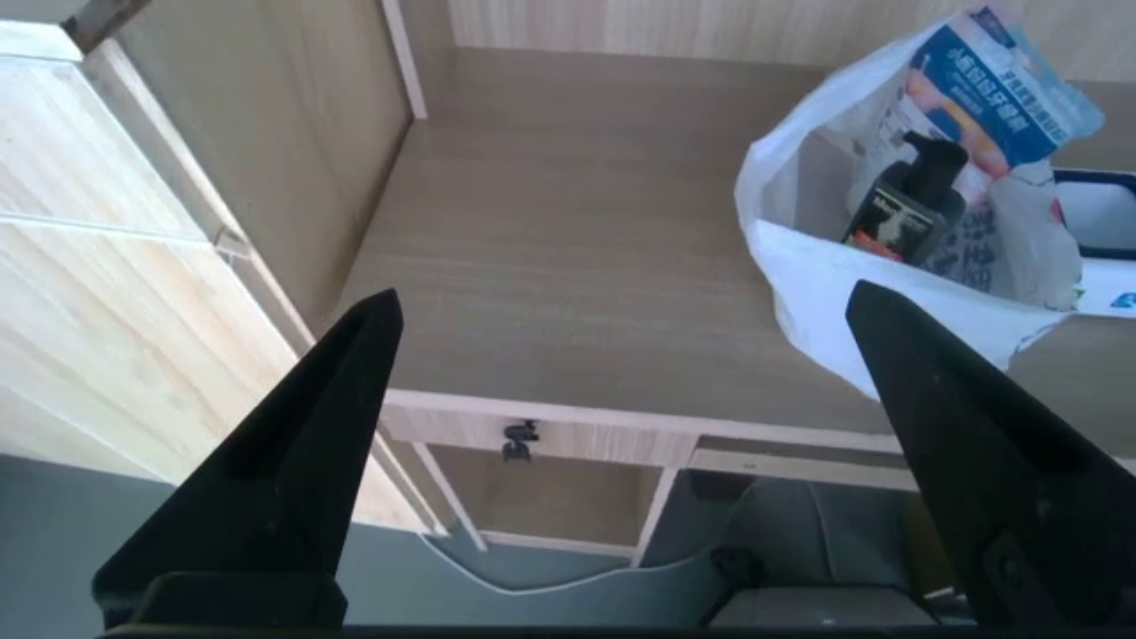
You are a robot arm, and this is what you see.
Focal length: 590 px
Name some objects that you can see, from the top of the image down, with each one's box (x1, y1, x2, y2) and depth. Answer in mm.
- wooden cabinet: [0, 0, 1136, 563], 374 mm
- blue product packet: [909, 7, 1104, 179], 449 mm
- white plastic bag: [735, 25, 1067, 398], 537 mm
- black pump bottle: [843, 131, 969, 264], 444 mm

